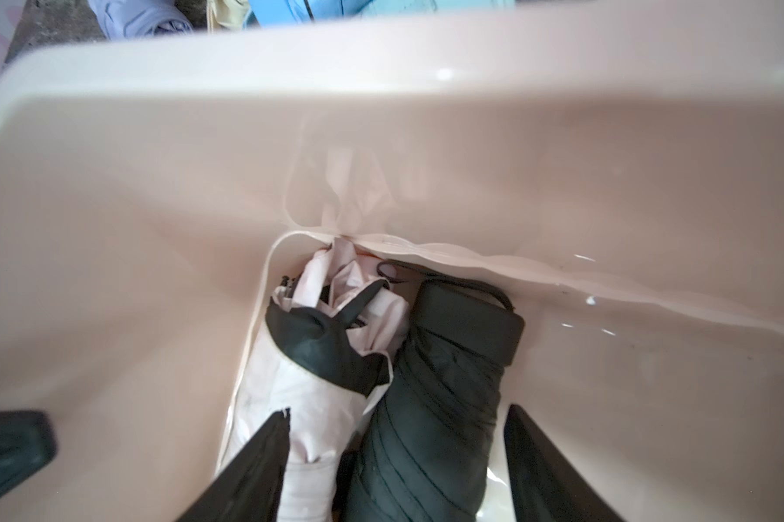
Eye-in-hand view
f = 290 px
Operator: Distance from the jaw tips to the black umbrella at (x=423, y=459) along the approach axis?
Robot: roughly 17 millimeters
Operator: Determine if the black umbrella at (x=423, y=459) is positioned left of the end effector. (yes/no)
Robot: no
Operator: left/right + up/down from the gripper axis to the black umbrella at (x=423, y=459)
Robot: right by 13 millimeters, then down by 41 millimeters
